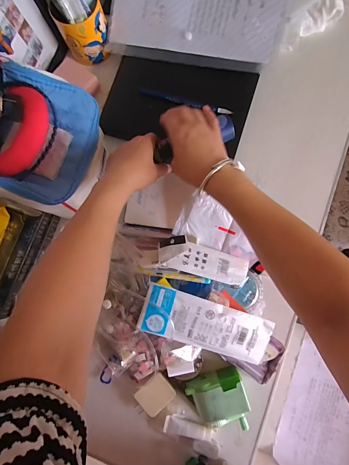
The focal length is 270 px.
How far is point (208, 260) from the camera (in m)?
0.429
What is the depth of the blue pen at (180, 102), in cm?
47.5
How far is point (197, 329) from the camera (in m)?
0.399
